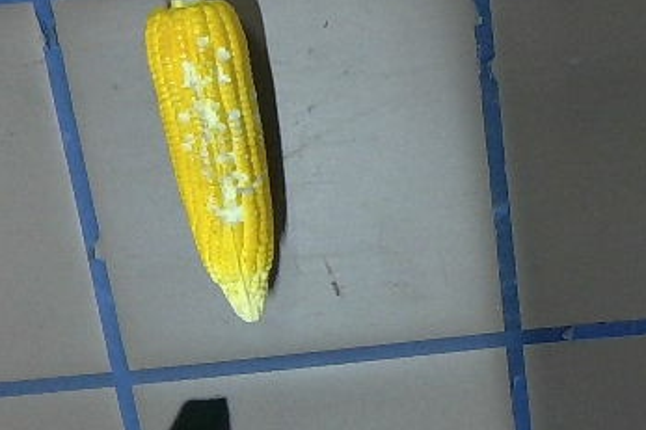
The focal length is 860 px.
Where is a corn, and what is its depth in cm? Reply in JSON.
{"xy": [198, 56], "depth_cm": 43.1}
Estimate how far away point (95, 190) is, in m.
0.50
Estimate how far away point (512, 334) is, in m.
0.52
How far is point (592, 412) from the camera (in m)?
0.53
